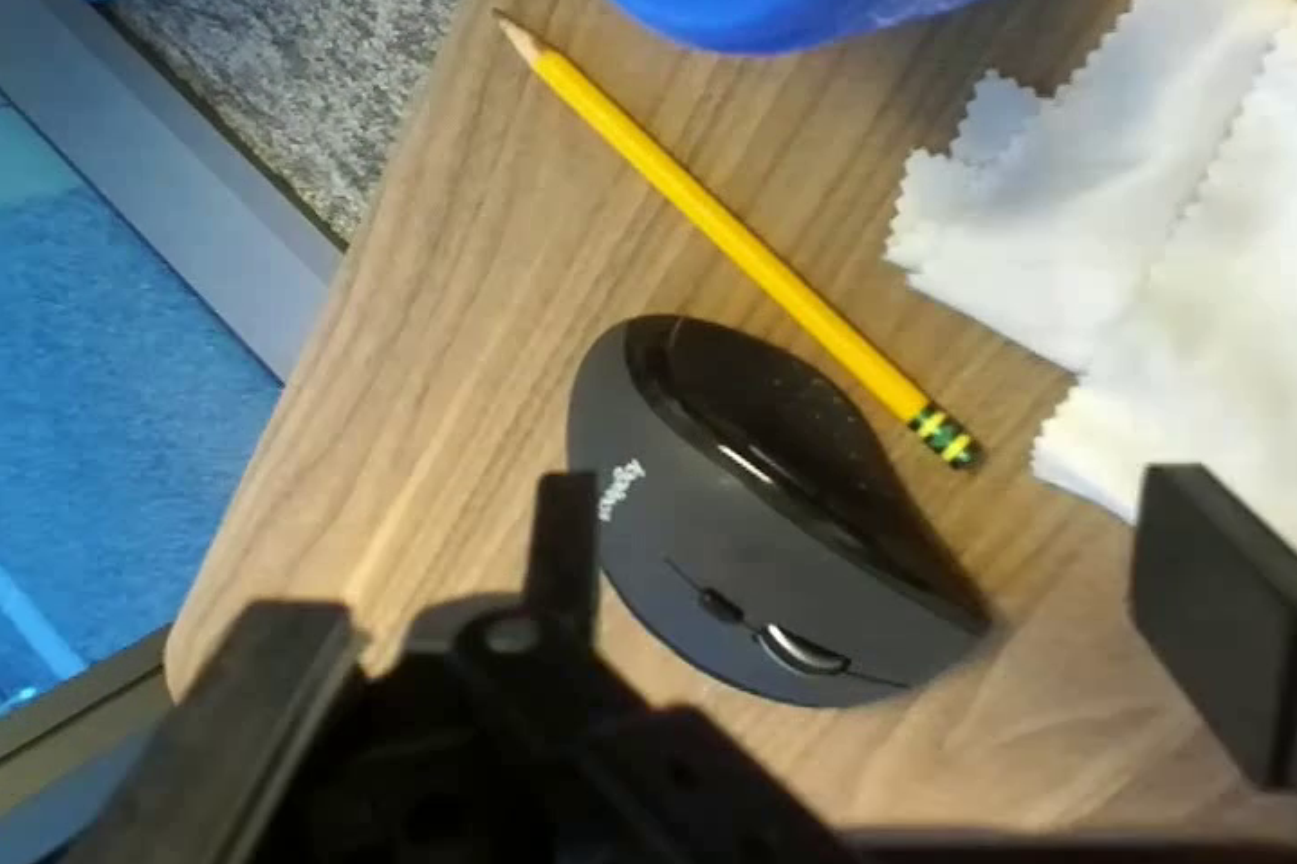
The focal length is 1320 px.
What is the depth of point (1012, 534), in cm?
28.3
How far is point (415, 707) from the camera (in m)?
0.11
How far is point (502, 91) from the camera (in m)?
0.32
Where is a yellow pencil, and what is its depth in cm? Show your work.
Location: (736, 240)
Edge pixels: (498, 21), (975, 465)
Size in the image = √((975 − 498)² + (465 − 21)²) = 652 px
True size ≈ 14.8 cm
Depth = focal length × true size / size in the image = 1320 × 14.8 / 652 = 30.0 cm
